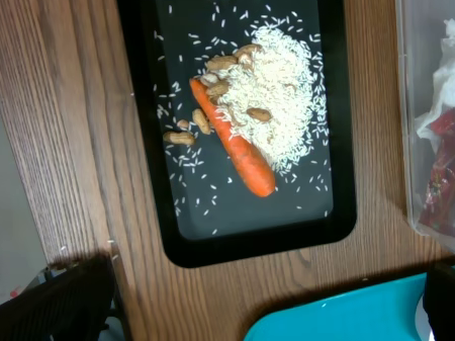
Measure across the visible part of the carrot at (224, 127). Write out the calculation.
Real span ~ 12.9 cm
Opposite edges: (191, 79), (270, 193)
Apparent span = sqrt((270 - 191)**2 + (193 - 79)**2) = 139 px
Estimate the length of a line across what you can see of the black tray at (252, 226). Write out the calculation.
Real span ~ 20.5 cm
Opposite edges: (140, 123), (349, 109)
Apparent span = sqrt((349 - 140)**2 + (123 - 109)**2) = 209 px
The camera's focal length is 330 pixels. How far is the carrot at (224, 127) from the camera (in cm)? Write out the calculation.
Distance = focal length * real span / apparent span = 330 * 12.9 / 139 = 30.6 cm
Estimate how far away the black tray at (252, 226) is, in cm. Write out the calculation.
Distance = focal length * real span / apparent span = 330 * 20.5 / 209 = 32.4 cm
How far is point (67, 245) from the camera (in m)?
0.317
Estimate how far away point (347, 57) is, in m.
0.328
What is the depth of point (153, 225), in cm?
32.8
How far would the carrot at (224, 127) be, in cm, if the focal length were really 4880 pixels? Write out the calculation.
Distance = focal length * real span / apparent span = 4880 * 12.9 / 139 = 452.9 cm
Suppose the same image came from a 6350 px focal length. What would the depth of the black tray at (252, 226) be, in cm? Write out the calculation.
Distance = focal length * real span / apparent span = 6350 * 20.5 / 209 = 622.8 cm
